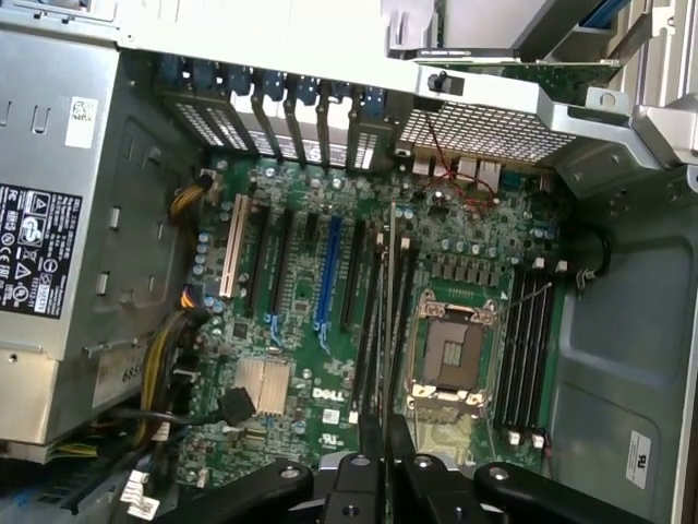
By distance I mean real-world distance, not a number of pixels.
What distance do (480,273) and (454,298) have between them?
3.1cm

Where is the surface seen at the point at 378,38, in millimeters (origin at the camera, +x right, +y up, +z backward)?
(28, 210, -392)

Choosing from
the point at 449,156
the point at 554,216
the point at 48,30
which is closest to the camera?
the point at 48,30

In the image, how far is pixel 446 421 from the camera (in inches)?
14.62

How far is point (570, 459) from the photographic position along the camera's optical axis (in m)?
0.33

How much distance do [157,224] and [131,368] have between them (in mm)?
105

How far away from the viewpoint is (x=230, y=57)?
222 mm

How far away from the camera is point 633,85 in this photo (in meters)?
0.30

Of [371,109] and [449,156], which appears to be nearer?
[371,109]

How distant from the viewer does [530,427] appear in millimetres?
368

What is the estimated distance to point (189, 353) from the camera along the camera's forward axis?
1.200 ft

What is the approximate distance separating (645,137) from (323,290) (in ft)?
0.80

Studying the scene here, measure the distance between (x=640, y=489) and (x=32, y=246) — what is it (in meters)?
0.37

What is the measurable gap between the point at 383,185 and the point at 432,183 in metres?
0.04

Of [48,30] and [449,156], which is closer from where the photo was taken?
[48,30]

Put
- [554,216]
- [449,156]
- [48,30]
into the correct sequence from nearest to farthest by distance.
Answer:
[48,30] → [449,156] → [554,216]

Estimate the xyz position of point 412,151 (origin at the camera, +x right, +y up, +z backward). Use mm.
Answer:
(54, 96, -356)

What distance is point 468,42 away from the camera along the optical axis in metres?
0.39

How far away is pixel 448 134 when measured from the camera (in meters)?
0.31

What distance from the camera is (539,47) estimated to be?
352mm

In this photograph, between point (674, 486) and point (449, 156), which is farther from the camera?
point (449, 156)

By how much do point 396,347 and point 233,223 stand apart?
0.570 feet

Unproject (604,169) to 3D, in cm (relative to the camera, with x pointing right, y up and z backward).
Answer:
(17.0, 6.5, -28.2)
